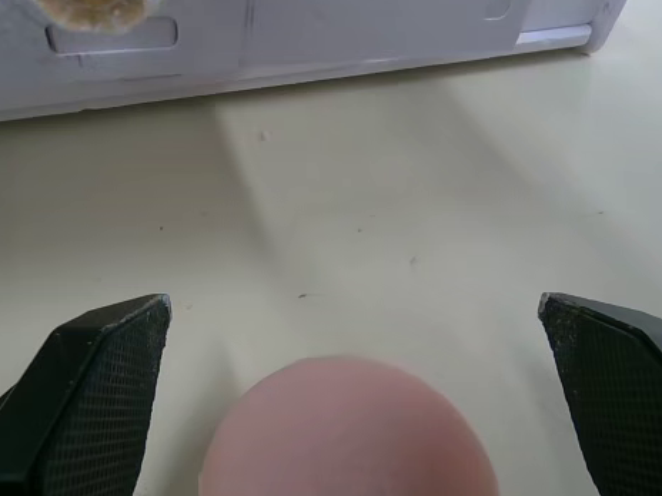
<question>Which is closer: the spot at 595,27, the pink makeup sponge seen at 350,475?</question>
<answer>The pink makeup sponge seen at 350,475.</answer>
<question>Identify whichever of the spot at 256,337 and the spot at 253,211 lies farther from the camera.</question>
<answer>The spot at 253,211.</answer>
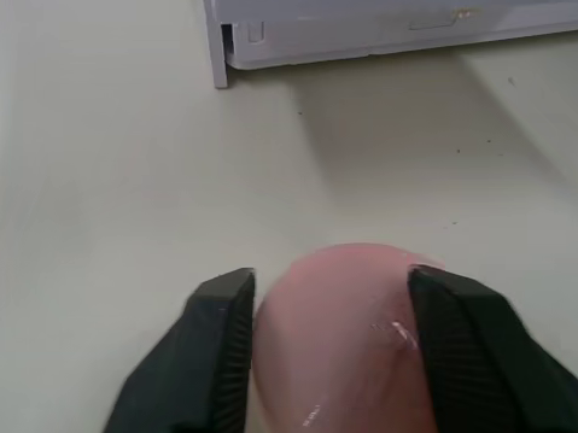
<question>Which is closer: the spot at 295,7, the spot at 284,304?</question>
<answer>The spot at 284,304.</answer>
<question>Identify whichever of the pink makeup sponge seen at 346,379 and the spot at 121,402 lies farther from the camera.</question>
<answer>The pink makeup sponge seen at 346,379.</answer>
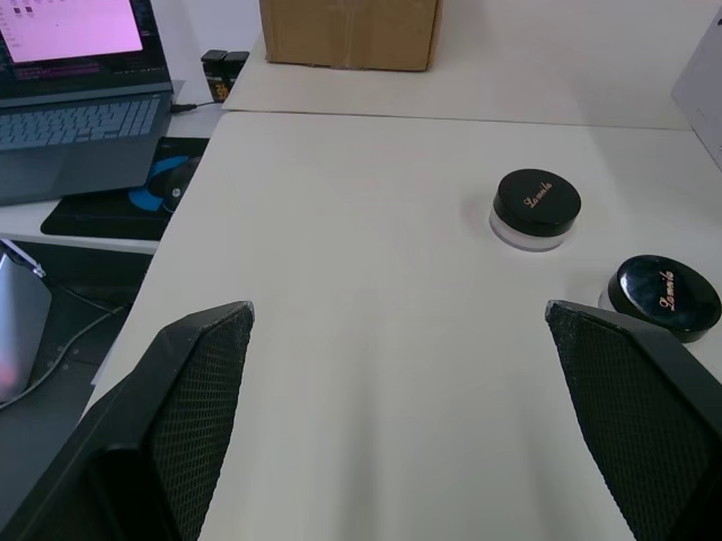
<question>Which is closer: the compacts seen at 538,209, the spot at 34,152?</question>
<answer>The compacts seen at 538,209.</answer>
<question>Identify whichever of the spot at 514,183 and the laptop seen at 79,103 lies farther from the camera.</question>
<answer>The laptop seen at 79,103.</answer>
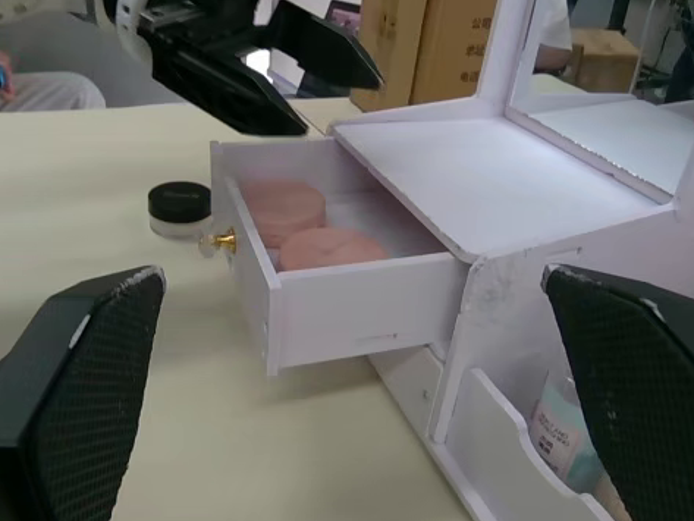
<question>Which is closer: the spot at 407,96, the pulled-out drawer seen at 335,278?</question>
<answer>The pulled-out drawer seen at 335,278.</answer>
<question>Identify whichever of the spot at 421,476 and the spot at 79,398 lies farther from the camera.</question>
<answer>The spot at 421,476.</answer>
